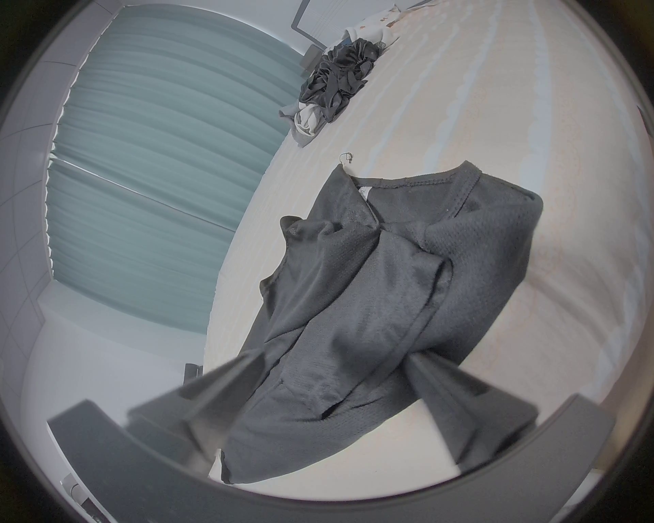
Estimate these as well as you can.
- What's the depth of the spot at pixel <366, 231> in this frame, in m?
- Approx. 0.122 meters.
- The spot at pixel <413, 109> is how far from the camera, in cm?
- Approx. 14.3 centimeters.
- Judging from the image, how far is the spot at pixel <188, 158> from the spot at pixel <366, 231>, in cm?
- Approx. 173.6 centimeters.
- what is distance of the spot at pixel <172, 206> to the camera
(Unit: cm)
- Approx. 122.7 centimeters.
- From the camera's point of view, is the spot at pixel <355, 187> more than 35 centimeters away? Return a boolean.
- False
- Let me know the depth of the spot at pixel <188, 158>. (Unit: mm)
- Approx. 1097 millimeters.
